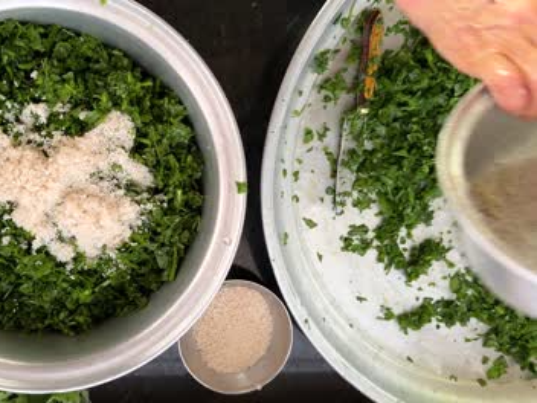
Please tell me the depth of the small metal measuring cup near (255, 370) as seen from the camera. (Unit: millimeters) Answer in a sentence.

In camera coordinates, the small metal measuring cup near (255, 370) has a depth of 913 millimeters.

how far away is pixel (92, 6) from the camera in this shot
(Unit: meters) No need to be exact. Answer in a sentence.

Pixel (92, 6) has a depth from the camera of 0.77 meters.

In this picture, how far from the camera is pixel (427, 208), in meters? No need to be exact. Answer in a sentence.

Seen from the camera, pixel (427, 208) lies at a depth of 0.89 meters.

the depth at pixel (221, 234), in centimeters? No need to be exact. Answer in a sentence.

Pixel (221, 234) lies at roughly 77 centimeters from the camera.

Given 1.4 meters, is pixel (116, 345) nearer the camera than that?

yes

